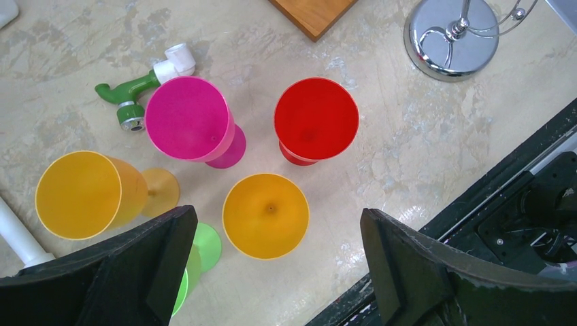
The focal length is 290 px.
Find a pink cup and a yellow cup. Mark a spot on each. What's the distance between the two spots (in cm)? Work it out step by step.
Pink cup: pixel (195, 134), depth ≈ 36.9 cm
Yellow cup: pixel (94, 193), depth ≈ 33.2 cm
Difference across the image ≈ 12.7 cm
Depth difference = 36.9 − 33.2 = 3.7 cm
Total distance = √(difference across the image² + depth difference²) = √(12.7² + 3.7²) = 13.2 cm
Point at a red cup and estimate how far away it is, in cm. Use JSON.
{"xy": [317, 111], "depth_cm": 34.1}
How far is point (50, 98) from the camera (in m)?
0.447
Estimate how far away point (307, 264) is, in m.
0.438
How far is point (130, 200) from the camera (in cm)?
29.5
